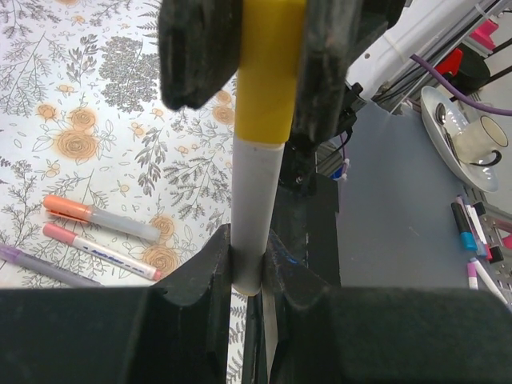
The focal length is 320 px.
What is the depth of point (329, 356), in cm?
3.5
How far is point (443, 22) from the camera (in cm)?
35.8
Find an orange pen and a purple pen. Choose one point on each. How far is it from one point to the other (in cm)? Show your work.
Orange pen: at (58, 206), depth ≈ 30.8 cm
Purple pen: at (14, 256), depth ≈ 28.1 cm
Difference in the image plane ≈ 5.0 cm
Depth difference = 30.8 - 28.1 = 2.7 cm
Straight-line distance = √(difference in the image plane² + depth difference²) = √(5.0² + 2.7²) = 5.7 cm
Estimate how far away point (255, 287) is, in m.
0.130
